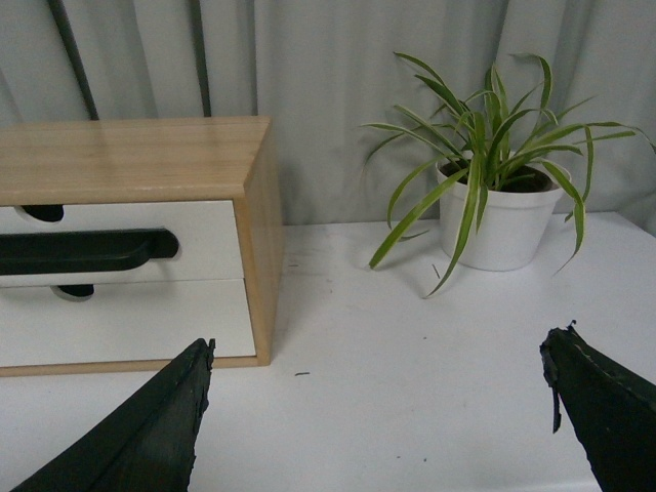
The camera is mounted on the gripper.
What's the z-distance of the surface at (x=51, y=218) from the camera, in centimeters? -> The depth is 34.3 cm.
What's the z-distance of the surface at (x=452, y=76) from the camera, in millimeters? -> Around 589 mm.
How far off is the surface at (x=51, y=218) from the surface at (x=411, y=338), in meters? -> ~0.378 m
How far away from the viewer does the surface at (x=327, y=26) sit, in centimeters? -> Roughly 54.3 cm.
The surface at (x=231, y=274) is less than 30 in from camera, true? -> yes
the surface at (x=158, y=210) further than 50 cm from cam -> no
